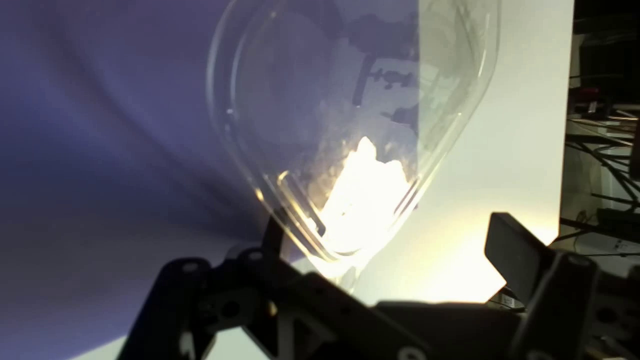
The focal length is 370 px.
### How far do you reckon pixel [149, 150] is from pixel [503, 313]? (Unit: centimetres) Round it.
12 centimetres

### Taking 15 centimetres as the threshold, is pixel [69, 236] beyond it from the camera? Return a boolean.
False

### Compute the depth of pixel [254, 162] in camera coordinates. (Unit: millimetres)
151 millimetres

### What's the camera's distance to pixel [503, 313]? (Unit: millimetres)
95 millimetres

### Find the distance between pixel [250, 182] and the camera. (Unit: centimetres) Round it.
15 centimetres

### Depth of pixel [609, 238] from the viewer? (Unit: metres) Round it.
2.37 metres

